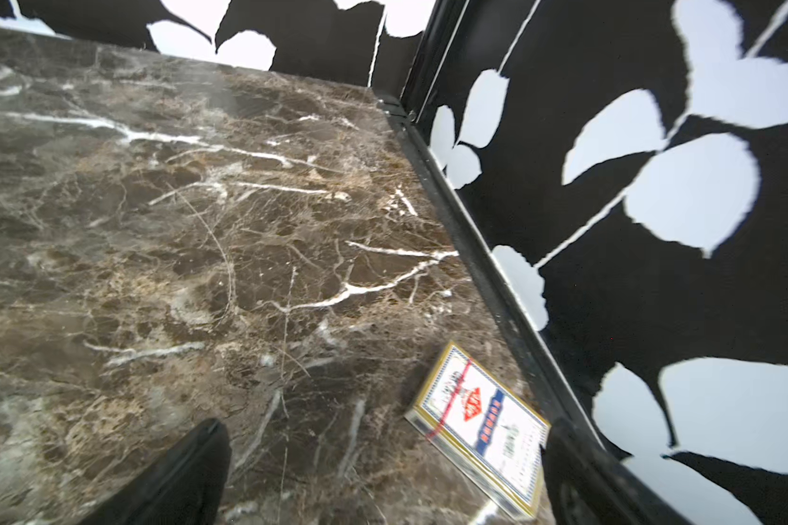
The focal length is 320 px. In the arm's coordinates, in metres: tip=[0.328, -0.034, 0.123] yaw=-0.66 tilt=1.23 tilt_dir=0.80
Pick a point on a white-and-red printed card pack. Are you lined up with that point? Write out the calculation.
White-and-red printed card pack: at (477, 429)
Spot straight below the gripper: (322, 490)
Offset right in the image: about 0.092 m
Offset up in the image: about 0.031 m
Image right, in the arm's axes = (cos(yaw), sin(yaw)) = (cos(-0.66), sin(-0.66)) = (0.790, -0.613)
Image up, in the arm's axes = (-sin(yaw), cos(yaw)) = (0.613, 0.790)
Move = offset right * image right + offset up * image up = 0.092 * (0.790, -0.613) + 0.031 * (0.613, 0.790) = (0.092, -0.032) m
New position = tip + move = (0.328, -0.034) + (0.092, -0.032) = (0.420, -0.066) m
Distance to move = sqrt(0.092^2 + (-0.032)^2) = 0.097 m
Lined up (within 0.02 m)? 0.097 >= 0.02, so no
